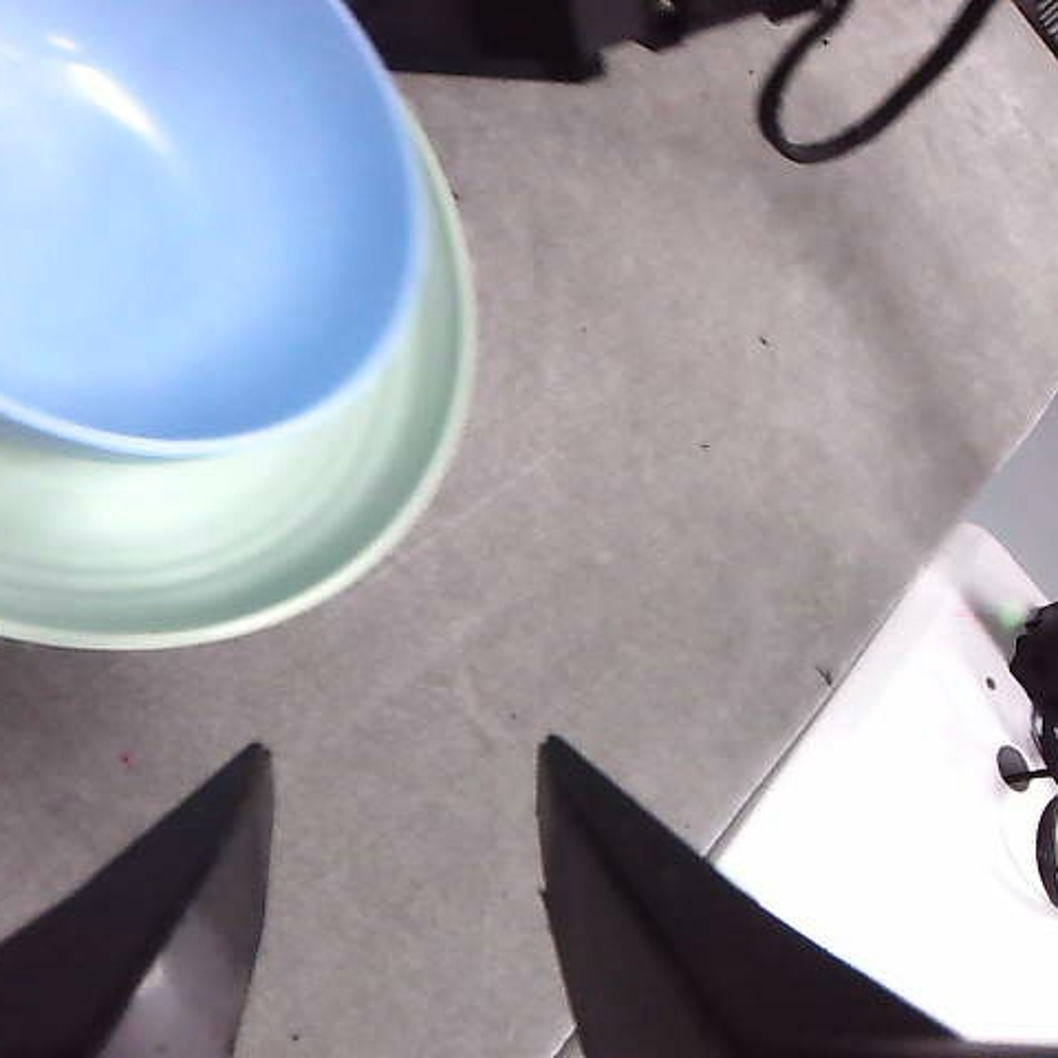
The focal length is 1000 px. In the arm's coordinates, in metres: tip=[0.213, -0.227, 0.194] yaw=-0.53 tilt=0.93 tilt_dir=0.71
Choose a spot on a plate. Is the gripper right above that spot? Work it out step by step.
Plate: pixel (87, 554)
Going straight down, the gripper lands at: (147, 938)
Gap right in the picture: about -0.036 m
Gap up in the picture: about 0.070 m
Picture right, in the arm's axes = (cos(yaw), sin(yaw)) = (cos(-0.53), sin(-0.53)) = (0.863, -0.506)
Picture up, in the arm's axes = (-sin(yaw), cos(yaw)) = (0.506, 0.863)
Move = gap right * picture right + gap up * picture up = -0.036 * (0.863, -0.506) + 0.070 * (0.506, 0.863) = (0.004, 0.079) m
Target = tip + move = (0.213, -0.227) + (0.004, 0.079) = (0.217, -0.148) m
Distance to move = sqrt(0.004^2 + 0.079^2) = 0.079 m
Lined up (within 0.02 m)? 0.079 >= 0.02, so no
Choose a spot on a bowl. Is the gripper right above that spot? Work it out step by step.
Bowl: pixel (62, 199)
Going straight down, the gripper lands at: (147, 938)
Gap right in the picture: about -0.056 m
Gap up in the picture: about 0.162 m
Picture right, in the arm's axes = (cos(yaw), sin(yaw)) = (cos(-0.53), sin(-0.53)) = (0.863, -0.506)
Picture up, in the arm's axes = (-sin(yaw), cos(yaw)) = (0.506, 0.863)
Move = gap right * picture right + gap up * picture up = -0.056 * (0.863, -0.506) + 0.162 * (0.506, 0.863) = (0.034, 0.168) m
Target = tip + move = (0.213, -0.227) + (0.034, 0.168) = (0.247, -0.059) m
Distance to move = sqrt(0.034^2 + 0.168^2) = 0.171 m
Lined up (within 0.02 m)? 0.171 >= 0.02, so no
